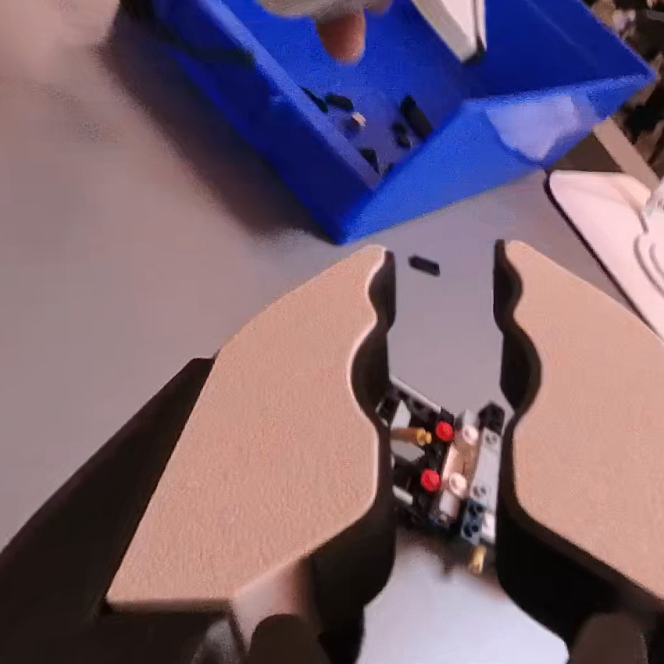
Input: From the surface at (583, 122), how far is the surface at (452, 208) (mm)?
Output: about 116 mm
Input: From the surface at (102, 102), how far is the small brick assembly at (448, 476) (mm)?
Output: about 223 mm
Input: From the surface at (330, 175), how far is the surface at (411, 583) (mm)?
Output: about 167 mm
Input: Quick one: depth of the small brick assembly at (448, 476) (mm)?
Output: about 239 mm
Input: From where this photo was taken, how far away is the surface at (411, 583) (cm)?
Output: about 22.5 cm
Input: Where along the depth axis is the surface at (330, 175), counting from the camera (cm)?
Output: about 27.6 cm
